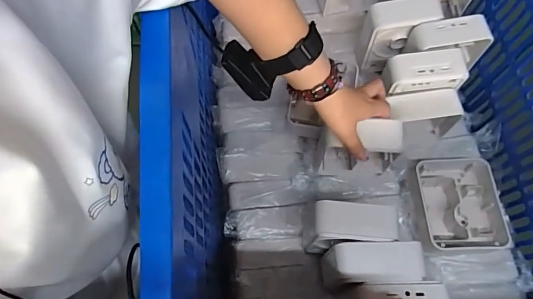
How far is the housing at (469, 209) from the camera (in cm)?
52.7
